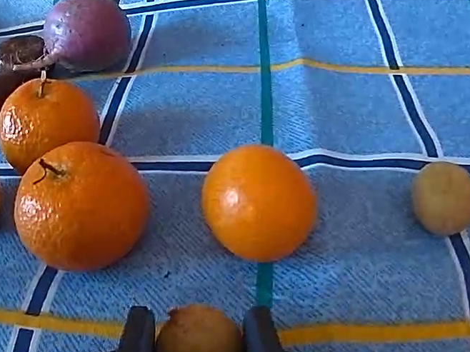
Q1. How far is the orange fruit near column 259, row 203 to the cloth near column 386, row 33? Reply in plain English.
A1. Close to 7.0 in.

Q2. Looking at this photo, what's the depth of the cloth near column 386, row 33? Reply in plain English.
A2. Its depth is about 9.3 in.

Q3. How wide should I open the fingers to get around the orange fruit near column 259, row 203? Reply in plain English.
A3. Something like 1.5 in.

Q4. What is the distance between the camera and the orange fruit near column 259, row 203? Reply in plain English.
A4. About 5.3 in from the camera.

